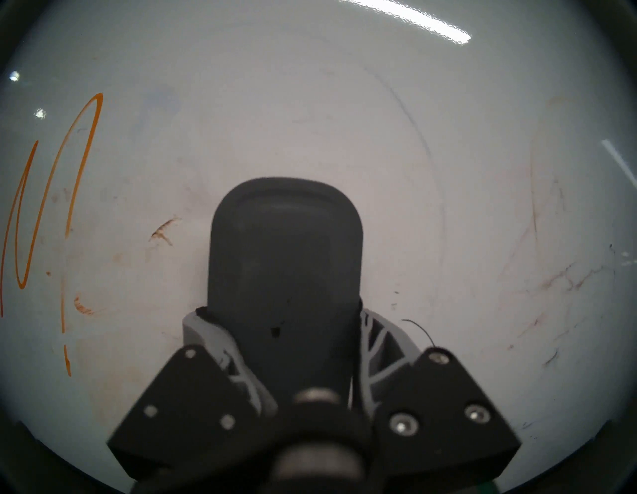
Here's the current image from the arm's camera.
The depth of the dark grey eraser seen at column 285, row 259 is 9 cm.
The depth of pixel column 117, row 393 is 9 cm.
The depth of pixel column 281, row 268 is 9 cm.
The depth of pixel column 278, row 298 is 10 cm.
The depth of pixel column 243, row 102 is 10 cm.
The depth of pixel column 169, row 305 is 10 cm.
